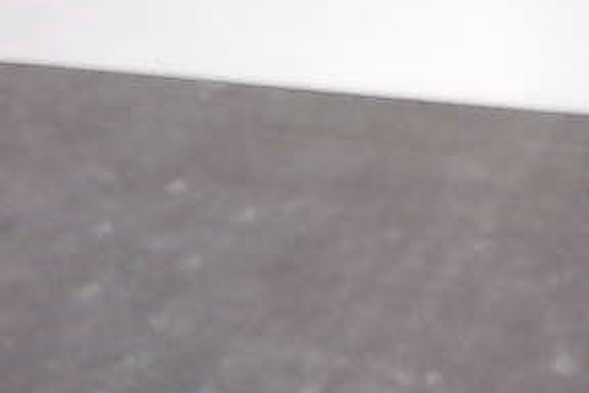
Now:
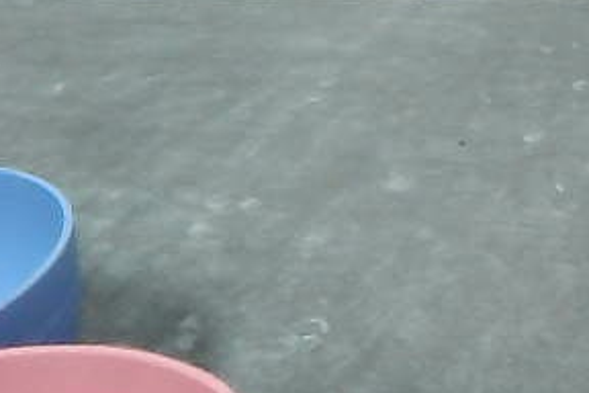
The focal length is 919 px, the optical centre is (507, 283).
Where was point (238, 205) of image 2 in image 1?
[425, 380]
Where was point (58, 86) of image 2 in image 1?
[249, 213]
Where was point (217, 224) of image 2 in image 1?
out of view
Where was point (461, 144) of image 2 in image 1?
out of view
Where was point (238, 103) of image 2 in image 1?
[411, 247]
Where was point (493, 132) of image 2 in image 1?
out of view
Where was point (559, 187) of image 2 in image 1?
out of view
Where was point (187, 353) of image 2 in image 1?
out of view
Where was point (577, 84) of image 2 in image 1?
out of view
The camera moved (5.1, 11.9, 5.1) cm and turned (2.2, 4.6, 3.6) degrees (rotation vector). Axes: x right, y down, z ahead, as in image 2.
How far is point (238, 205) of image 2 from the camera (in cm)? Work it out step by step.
In image 1: (425, 380)
Lens distortion: small
Without the rotation = (425, 380) rotated by (-2.2, -4.6, -3.6) degrees = (357, 424)
Shift in y = 424 − 205 = 219 px
Pixels from centre = 424 − 283 = 141 px
Depth = (focal length × move down − pixels from centre × move ahead) ÷ shift = (919 × 11.9 − 141 × 5.1) ÷ 219 = (10936.1 − 719.1) ÷ 219 = 10217 ÷ 219 = 46.7 cm
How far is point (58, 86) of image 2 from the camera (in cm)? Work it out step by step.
In image 1: (249, 213)
Lens distortion: small
Without the rotation = (249, 213) rotated by (-2.2, -4.6, -3.6) degrees = (165, 266)
Shift in y = 266 − 86 = 180 px
Pixels from centre = 266 − 283 = -17 px
Depth = (focal length × move down − pixels from centre × move ahead) ÷ shift = (919 × 11.9 − (-17) × 5.1) ÷ 180 = (10936.1 − (-86.7)) ÷ 180 = 11022.8 ÷ 180 = 61.2 cm
